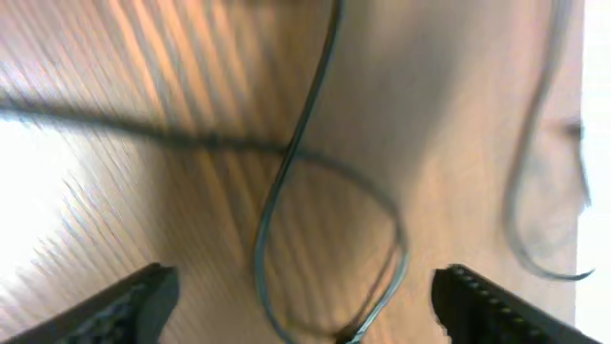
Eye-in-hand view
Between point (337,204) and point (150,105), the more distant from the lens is point (337,204).
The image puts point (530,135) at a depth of 0.263 meters.
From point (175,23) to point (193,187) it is 0.068 meters.
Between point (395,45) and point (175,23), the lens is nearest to point (175,23).
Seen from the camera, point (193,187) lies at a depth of 0.138 meters.
